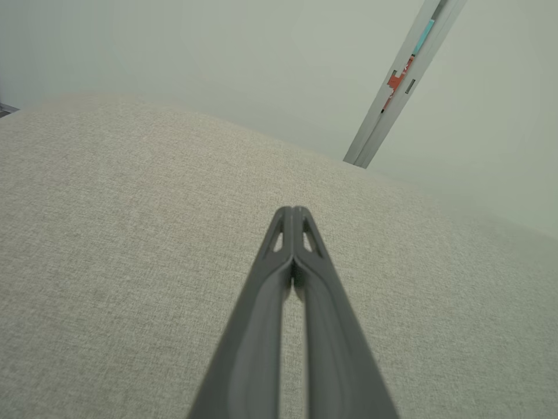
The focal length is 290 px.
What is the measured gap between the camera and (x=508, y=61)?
608 mm

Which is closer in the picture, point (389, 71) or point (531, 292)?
point (531, 292)

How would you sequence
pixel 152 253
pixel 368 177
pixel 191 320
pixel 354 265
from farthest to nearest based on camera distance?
1. pixel 368 177
2. pixel 354 265
3. pixel 152 253
4. pixel 191 320

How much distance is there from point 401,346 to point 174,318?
0.170m

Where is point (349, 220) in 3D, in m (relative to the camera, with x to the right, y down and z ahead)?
(0.080, 0.012, 0.318)

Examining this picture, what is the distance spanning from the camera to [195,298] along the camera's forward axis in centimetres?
19.7

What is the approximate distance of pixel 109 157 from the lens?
0.281 m

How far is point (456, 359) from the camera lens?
0.225 m

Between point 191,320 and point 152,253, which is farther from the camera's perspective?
point 152,253

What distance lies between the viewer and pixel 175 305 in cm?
18.9

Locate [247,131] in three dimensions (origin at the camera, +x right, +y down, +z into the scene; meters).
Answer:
(-0.048, -0.122, 0.440)

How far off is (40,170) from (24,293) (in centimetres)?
12.7

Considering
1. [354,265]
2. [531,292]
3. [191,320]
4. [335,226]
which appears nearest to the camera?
[191,320]

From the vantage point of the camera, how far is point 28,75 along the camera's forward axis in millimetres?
716

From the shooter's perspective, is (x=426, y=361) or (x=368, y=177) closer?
(x=426, y=361)

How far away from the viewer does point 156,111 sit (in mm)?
395

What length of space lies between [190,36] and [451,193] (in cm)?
81.2

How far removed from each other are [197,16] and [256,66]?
163 millimetres

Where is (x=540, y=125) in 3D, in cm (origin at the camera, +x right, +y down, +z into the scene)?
(66.9, -21.3, 68.2)

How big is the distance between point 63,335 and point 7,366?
2.7cm

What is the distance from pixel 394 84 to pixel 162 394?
2.397 ft

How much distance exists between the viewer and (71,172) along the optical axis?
250 millimetres

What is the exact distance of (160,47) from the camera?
2.151 ft
